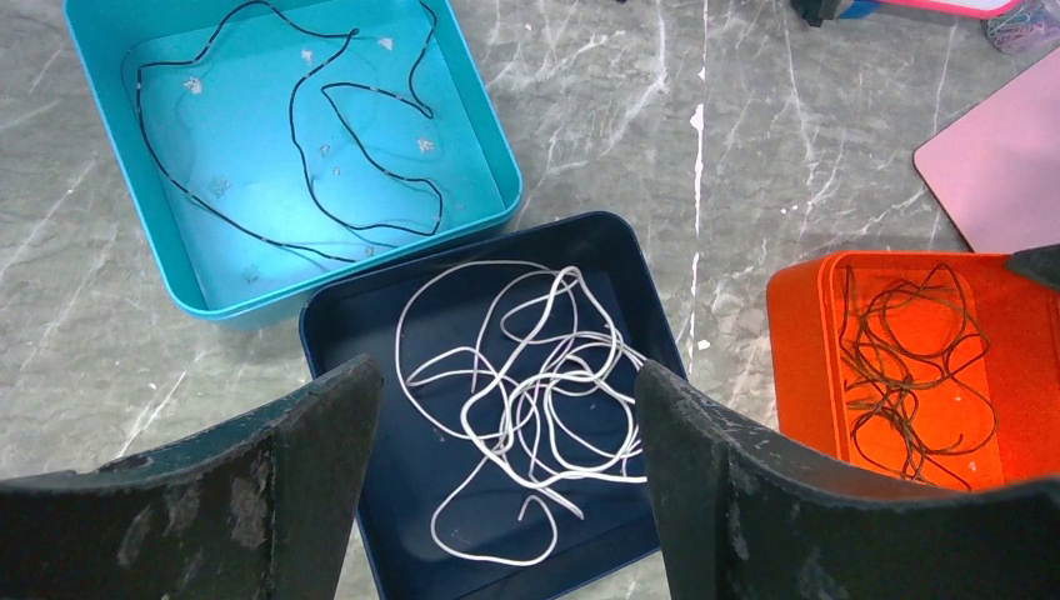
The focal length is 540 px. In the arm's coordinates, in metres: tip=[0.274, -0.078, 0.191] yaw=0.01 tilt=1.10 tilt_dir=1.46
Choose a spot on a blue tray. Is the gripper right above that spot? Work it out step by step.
Blue tray: pixel (421, 463)
Going straight down, the gripper lands at: (448, 388)
Offset right in the picture: about -0.013 m
Offset up in the picture: about -0.043 m
Picture right, in the arm's axes = (cos(yaw), sin(yaw)) = (cos(0.01), sin(0.01)) = (1.000, 0.010)
Picture up, in the arm's axes = (-sin(yaw), cos(yaw)) = (-0.010, 1.000)
Move = offset right * picture right + offset up * picture up = -0.013 * (1.000, 0.010) + (-0.043) * (-0.010, 1.000) = (-0.013, -0.043) m
New position = tip + move = (0.274, -0.078) + (-0.013, -0.043) = (0.261, -0.121) m
Distance to move = sqrt((-0.013)^2 + (-0.043)^2) = 0.045 m
Lined up (within 0.02 m)? 0.045 >= 0.02, so no
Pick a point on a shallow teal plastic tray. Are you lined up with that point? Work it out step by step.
Shallow teal plastic tray: pixel (240, 281)
Going straight down, the gripper lands at: (448, 388)
Offset right in the picture: about -0.120 m
Offset up in the picture: about 0.057 m
Picture right, in the arm's axes = (cos(yaw), sin(yaw)) = (cos(0.01), sin(0.01)) = (1.000, 0.010)
Picture up, in the arm's axes = (-sin(yaw), cos(yaw)) = (-0.010, 1.000)
Move = offset right * picture right + offset up * picture up = -0.120 * (1.000, 0.010) + 0.057 * (-0.010, 1.000) = (-0.121, 0.056) m
New position = tip + move = (0.274, -0.078) + (-0.121, 0.056) = (0.153, -0.022) m
Distance to move = sqrt((-0.121)^2 + 0.056^2) = 0.133 m
Lined up (within 0.02 m)? 0.133 >= 0.02, so no
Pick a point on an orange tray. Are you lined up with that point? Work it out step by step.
Orange tray: pixel (1014, 306)
Going straight down, the gripper lands at: (448, 388)
Offset right in the picture: about 0.402 m
Offset up in the picture: about 0.065 m
Picture right, in the arm's axes = (cos(yaw), sin(yaw)) = (cos(0.01), sin(0.01)) = (1.000, 0.010)
Picture up, in the arm's axes = (-sin(yaw), cos(yaw)) = (-0.010, 1.000)
Move = offset right * picture right + offset up * picture up = 0.402 * (1.000, 0.010) + 0.065 * (-0.010, 1.000) = (0.401, 0.069) m
New position = tip + move = (0.274, -0.078) + (0.401, 0.069) = (0.675, -0.009) m
Distance to move = sqrt(0.401^2 + 0.069^2) = 0.407 m
Lined up (within 0.02 m)? 0.407 >= 0.02, so no
